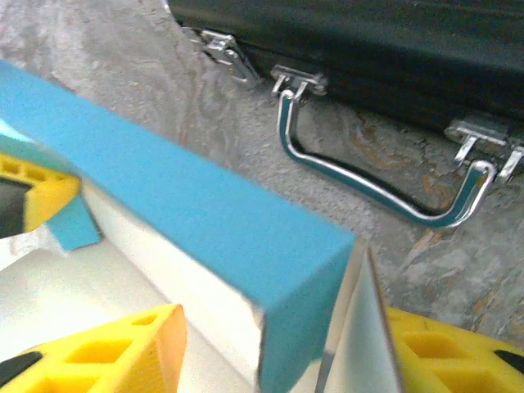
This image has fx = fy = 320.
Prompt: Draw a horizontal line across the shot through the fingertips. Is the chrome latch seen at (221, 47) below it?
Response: No.

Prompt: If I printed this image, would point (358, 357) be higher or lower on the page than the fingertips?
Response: Lower.

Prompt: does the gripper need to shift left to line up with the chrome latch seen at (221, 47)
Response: yes

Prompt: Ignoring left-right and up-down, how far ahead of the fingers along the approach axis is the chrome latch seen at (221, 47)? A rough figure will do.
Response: Roughly 13cm.

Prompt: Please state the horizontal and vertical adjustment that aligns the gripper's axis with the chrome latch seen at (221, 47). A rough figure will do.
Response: 2cm left, then 7cm up.

